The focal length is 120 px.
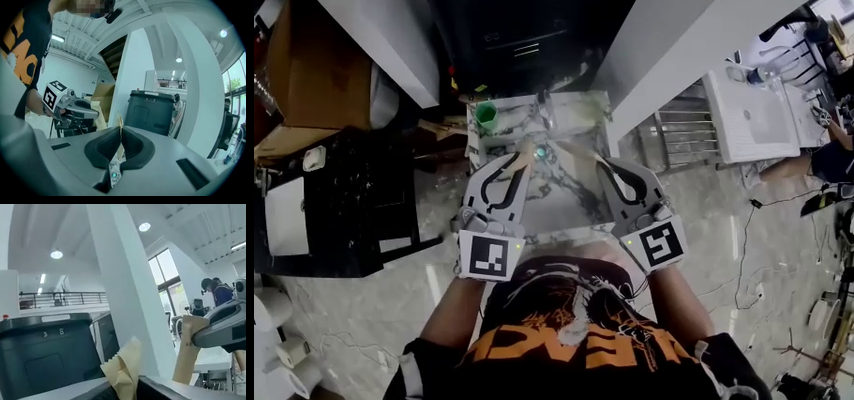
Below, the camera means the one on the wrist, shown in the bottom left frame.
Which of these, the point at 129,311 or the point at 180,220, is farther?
the point at 180,220

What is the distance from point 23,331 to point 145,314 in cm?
53.7

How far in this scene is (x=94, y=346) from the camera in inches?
27.17

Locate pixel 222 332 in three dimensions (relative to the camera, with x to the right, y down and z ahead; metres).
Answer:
(0.129, 0.038, 0.130)

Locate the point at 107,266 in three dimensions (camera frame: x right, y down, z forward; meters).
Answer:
(-0.092, -0.218, 0.737)

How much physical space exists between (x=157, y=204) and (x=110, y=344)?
2.253 metres

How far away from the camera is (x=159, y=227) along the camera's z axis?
2071mm

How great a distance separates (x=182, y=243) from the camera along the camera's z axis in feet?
9.197

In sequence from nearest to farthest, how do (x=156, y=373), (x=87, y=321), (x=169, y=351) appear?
(x=156, y=373), (x=169, y=351), (x=87, y=321)

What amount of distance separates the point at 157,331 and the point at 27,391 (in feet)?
2.055

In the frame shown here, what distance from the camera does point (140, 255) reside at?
69.9cm

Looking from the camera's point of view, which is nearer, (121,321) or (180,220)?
(121,321)

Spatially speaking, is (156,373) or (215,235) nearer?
(156,373)

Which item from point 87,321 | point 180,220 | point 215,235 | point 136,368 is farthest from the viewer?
point 215,235

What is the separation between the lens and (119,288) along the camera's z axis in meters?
0.671

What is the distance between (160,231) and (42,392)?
2.678 meters

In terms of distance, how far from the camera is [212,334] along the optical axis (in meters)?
0.137

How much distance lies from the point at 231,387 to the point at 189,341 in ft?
2.986

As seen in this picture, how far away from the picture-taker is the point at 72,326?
23.94 inches

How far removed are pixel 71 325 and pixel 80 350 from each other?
0.454ft

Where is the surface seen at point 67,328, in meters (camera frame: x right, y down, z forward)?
(-0.280, 0.131, 0.577)

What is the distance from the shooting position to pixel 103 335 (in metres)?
1.042

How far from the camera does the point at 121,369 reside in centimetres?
8.1
